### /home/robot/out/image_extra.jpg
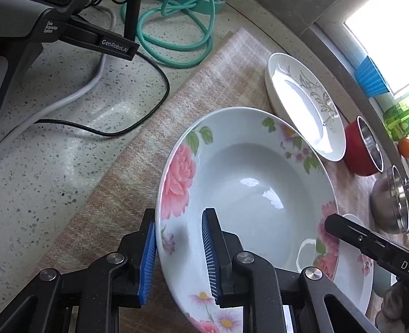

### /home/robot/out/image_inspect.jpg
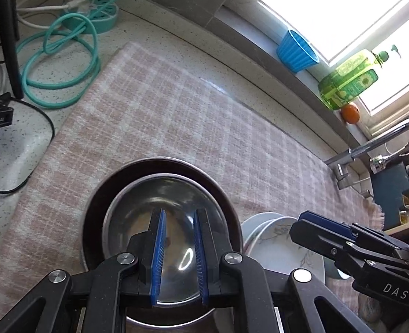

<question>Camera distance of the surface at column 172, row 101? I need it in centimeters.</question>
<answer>approx. 31.5 centimeters</answer>
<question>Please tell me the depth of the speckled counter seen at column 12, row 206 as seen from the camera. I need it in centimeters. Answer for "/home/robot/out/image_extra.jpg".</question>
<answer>approx. 13.1 centimeters</answer>
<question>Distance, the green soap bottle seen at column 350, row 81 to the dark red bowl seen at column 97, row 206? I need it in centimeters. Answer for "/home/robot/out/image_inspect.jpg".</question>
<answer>approx. 62.6 centimeters</answer>
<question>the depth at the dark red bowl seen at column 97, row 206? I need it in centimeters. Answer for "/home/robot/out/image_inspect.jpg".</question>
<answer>approx. 14.8 centimeters</answer>
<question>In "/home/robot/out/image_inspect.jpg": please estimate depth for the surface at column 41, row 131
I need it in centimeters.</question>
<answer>approx. 22.4 centimeters</answer>
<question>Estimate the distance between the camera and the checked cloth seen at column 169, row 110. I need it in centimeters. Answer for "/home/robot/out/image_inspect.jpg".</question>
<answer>approx. 30.6 centimeters</answer>
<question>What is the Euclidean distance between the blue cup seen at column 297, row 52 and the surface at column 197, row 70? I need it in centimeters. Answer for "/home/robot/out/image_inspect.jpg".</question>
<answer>approx. 24.4 centimeters</answer>
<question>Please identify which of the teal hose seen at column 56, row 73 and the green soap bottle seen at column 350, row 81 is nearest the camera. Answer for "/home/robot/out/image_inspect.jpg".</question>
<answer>the teal hose</answer>
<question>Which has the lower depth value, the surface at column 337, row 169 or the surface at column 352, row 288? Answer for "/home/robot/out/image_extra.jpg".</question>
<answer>the surface at column 352, row 288</answer>
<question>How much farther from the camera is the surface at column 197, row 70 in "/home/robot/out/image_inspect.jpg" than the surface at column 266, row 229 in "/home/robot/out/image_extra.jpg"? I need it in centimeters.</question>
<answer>25.5 centimeters</answer>
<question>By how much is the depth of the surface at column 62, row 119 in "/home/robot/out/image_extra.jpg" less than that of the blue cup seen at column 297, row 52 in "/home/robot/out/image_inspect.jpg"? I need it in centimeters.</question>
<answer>27.4 centimeters</answer>
